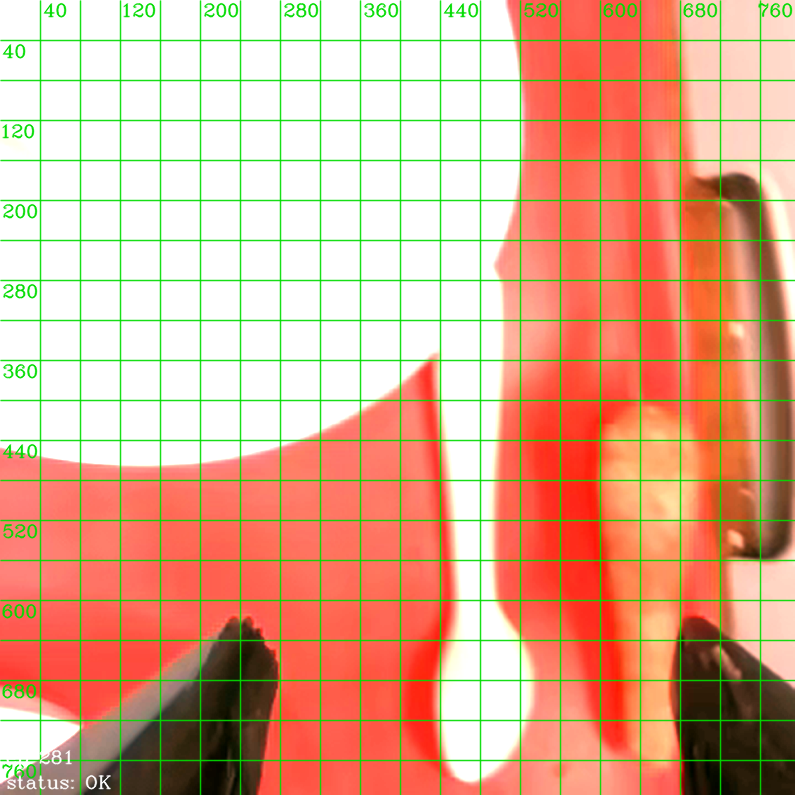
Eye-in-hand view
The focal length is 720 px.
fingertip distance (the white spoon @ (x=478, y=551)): 11.9 cm
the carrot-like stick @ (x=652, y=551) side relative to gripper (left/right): right
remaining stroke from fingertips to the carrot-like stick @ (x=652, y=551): 11.1 cm
